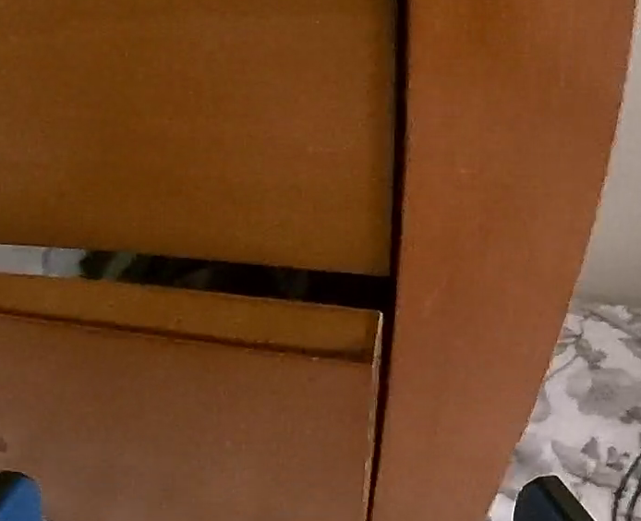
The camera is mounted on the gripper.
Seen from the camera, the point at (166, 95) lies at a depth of 0.136m.
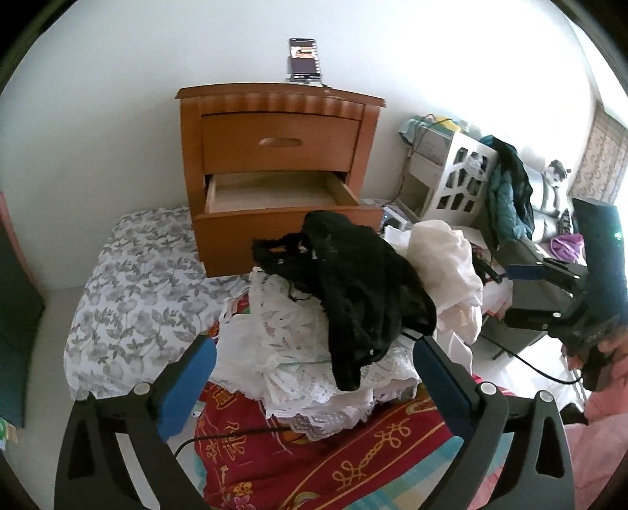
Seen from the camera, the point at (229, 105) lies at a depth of 0.403m.
